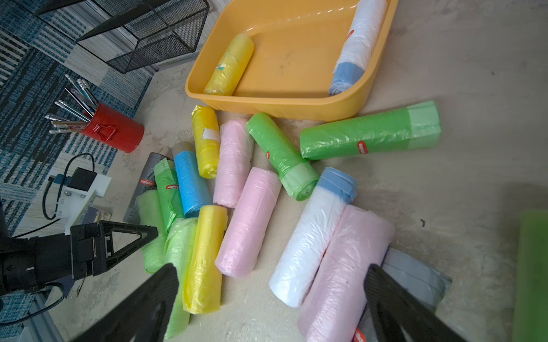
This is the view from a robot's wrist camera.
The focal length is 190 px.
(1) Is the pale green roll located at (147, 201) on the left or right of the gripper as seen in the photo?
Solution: left
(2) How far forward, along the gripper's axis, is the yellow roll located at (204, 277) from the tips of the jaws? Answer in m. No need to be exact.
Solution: 0.11
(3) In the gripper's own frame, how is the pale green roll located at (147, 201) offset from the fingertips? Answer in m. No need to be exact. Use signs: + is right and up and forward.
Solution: -0.24, -0.13, 0.24
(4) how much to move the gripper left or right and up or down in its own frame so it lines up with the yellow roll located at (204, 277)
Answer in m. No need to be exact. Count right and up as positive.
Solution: -0.09, -0.15
